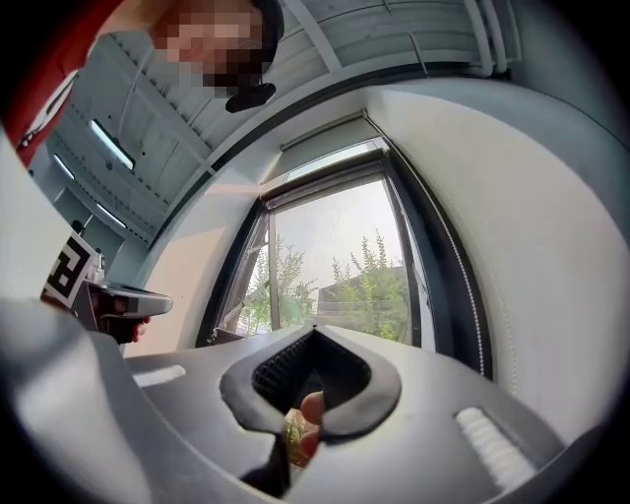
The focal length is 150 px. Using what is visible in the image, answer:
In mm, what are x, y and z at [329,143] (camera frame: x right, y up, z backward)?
(88, 650, -763)

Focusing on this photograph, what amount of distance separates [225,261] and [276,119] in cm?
135.1

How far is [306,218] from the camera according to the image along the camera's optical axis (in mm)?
770

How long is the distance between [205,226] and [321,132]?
1.06m

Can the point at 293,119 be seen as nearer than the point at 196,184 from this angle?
Yes

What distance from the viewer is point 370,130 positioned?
63.6 centimetres

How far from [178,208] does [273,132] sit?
2429mm

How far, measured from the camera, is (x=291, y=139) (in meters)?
1.06

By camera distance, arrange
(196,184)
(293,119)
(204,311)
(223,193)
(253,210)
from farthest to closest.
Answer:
1. (196,184)
2. (293,119)
3. (253,210)
4. (223,193)
5. (204,311)

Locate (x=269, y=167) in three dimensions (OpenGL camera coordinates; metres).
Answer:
(-0.320, 0.607, -0.953)

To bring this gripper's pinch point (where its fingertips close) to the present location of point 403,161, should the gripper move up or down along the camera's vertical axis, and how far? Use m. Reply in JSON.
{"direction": "up", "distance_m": 0.360}

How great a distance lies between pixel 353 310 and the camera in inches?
23.49

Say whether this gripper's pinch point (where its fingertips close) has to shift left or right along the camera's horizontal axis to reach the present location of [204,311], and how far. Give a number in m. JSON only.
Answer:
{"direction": "left", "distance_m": 0.406}

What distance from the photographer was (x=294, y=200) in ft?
2.59

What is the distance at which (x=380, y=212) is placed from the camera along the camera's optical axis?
60.9 centimetres

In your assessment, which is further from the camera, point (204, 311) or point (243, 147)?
point (243, 147)

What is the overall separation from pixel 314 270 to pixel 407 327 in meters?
0.46

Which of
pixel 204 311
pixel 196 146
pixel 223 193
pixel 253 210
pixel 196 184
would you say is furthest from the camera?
pixel 196 184

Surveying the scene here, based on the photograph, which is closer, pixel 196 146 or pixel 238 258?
pixel 238 258

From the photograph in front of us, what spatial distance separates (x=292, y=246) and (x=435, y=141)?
70.1 centimetres

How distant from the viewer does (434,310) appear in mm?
216

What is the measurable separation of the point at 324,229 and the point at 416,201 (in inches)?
17.27

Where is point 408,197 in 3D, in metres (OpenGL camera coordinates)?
(0.267, 0.159, -0.370)

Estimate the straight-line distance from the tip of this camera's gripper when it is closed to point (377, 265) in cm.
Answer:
54.6

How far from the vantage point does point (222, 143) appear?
1.20m

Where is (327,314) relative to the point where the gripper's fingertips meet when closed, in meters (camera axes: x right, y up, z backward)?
(0.066, -0.224, -0.538)

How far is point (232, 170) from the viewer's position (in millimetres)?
657
